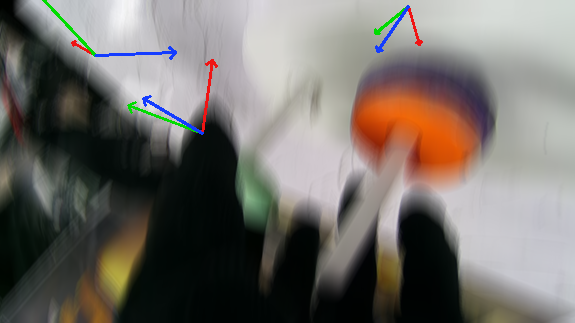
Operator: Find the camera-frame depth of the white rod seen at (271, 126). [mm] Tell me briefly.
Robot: About 147 millimeters from the camera.
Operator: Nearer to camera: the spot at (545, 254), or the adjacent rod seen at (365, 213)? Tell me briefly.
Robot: The adjacent rod seen at (365, 213), it seems.
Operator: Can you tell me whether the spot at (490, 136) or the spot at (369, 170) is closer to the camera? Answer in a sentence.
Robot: That would be the spot at (490, 136).
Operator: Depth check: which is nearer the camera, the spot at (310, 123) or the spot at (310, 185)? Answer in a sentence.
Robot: Pretty sure it's the spot at (310, 123).
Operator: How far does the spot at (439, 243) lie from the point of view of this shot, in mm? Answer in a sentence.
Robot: It's about 118 millimeters away.
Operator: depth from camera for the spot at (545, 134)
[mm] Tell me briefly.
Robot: Roughly 95 millimeters from the viewpoint.
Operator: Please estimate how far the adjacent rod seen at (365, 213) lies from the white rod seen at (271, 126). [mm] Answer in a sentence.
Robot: It's about 76 millimeters.
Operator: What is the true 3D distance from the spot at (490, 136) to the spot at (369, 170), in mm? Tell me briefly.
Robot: 158 millimeters or so.
